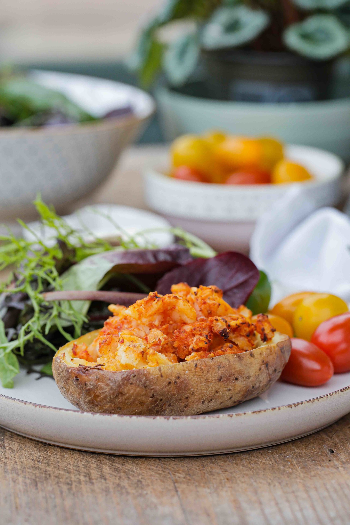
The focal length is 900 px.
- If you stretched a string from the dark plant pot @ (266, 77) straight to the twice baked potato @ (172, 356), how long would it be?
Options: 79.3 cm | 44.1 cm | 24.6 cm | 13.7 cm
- 44.1 cm
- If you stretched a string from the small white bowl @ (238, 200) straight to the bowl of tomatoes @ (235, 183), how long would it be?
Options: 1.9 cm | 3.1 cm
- 3.1 cm
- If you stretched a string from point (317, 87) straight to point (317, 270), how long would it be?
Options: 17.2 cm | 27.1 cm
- 27.1 cm
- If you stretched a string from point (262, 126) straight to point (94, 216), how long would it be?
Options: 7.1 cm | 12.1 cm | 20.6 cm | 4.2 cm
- 20.6 cm
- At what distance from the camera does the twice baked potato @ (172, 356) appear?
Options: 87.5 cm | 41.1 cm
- 41.1 cm
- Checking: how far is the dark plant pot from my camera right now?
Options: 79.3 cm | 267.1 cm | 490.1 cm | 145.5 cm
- 79.3 cm
